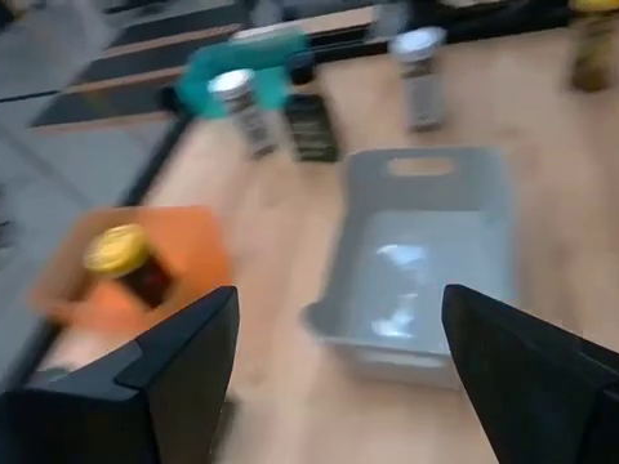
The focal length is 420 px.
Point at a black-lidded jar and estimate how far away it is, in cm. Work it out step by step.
Position in the image: (307, 108)
Edges: (290, 55), (321, 162)
Apparent size = √((321 − 290)² + (162 − 55)²) = 111 px
Physical size ≈ 12.8 cm
Depth = focal length × physical size ÷ apparent size = 420 × 12.8 ÷ 111 = 48.4 cm
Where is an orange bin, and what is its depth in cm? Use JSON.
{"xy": [92, 308], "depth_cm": 38.3}
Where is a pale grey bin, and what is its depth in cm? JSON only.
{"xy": [427, 240], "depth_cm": 40.4}
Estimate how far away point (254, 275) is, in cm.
43.8
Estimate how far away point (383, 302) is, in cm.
37.4
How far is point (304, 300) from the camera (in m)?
0.400
